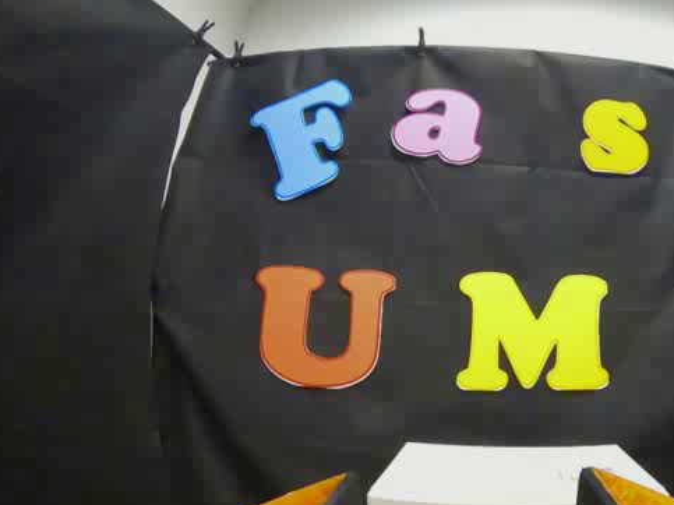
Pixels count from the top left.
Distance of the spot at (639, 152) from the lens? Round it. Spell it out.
thirty-five inches
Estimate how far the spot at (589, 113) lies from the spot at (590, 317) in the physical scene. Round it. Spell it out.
twenty-three inches
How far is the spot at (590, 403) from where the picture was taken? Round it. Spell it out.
thirty inches
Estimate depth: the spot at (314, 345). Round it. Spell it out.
thirty-seven inches
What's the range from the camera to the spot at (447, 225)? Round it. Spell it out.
thirty-eight inches
